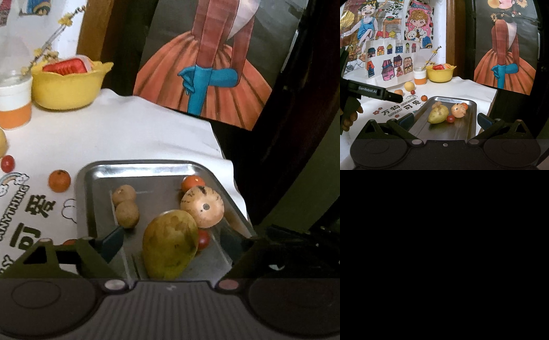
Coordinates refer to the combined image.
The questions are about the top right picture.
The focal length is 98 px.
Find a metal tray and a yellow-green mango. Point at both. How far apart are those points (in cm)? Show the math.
Metal tray: at (472, 104), depth ≈ 39.5 cm
Yellow-green mango: at (438, 114), depth ≈ 28.2 cm
Offset across the image ≈ 13.1 cm
Depth offset = 39.5 - 28.2 = 11.3 cm
Total distance = sqrt(offset across the image^2 + depth offset^2) = sqrt(13.1^2 + 11.3^2) = 17.3 cm
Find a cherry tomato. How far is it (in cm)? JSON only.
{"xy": [450, 119], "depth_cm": 29.8}
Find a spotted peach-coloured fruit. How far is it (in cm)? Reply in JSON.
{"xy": [458, 110], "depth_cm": 31.0}
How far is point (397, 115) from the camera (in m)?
0.325
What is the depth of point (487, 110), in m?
0.366
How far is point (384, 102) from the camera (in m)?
0.405
